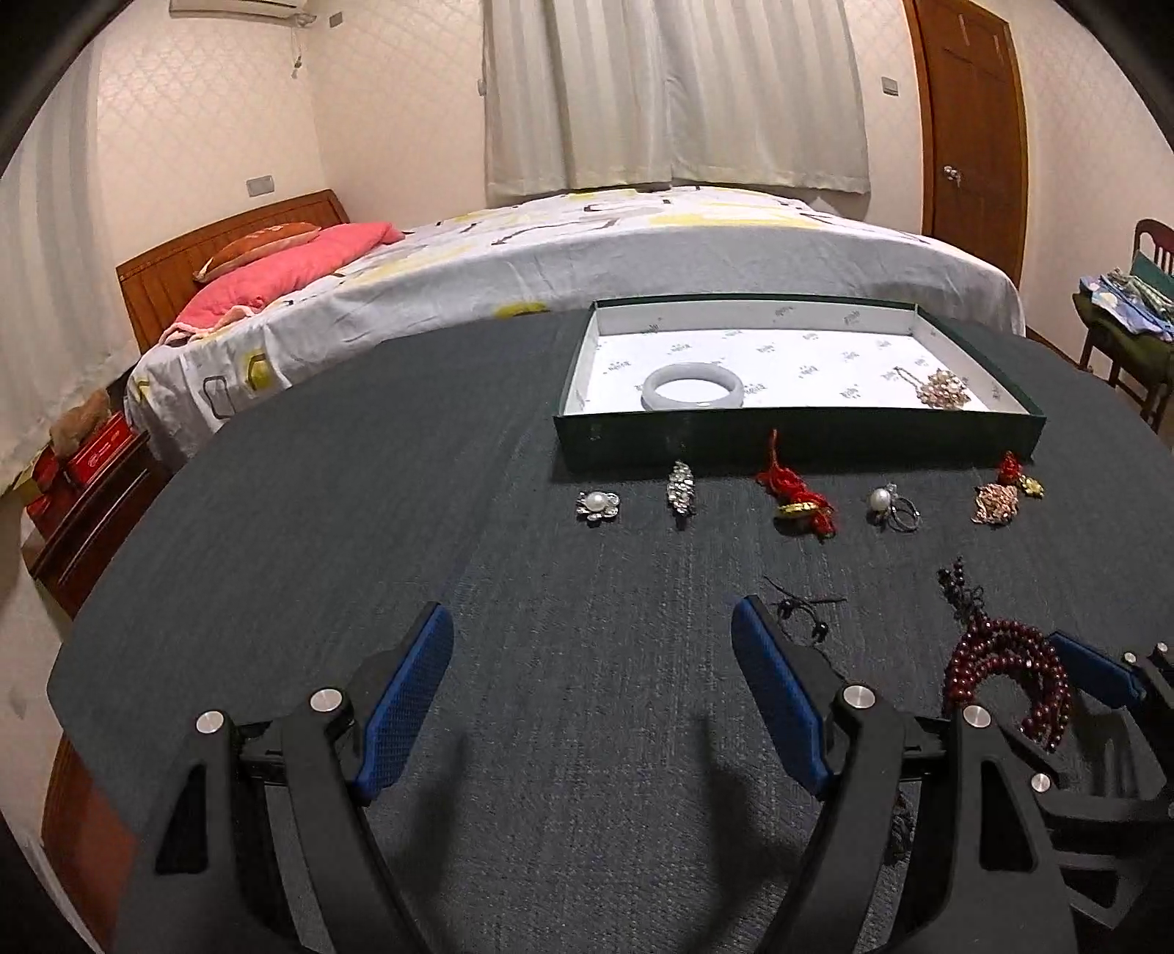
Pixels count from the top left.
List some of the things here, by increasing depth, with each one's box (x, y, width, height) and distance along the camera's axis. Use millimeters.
- silver pearl ring: [868, 484, 52, 49], 191 mm
- red cord pendant: [756, 429, 80, 110], 199 mm
- gold necklace: [894, 366, 77, 44], 247 mm
- white jade bangle: [641, 363, 103, 48], 303 mm
- pink pillow: [160, 222, 244, 121], 837 mm

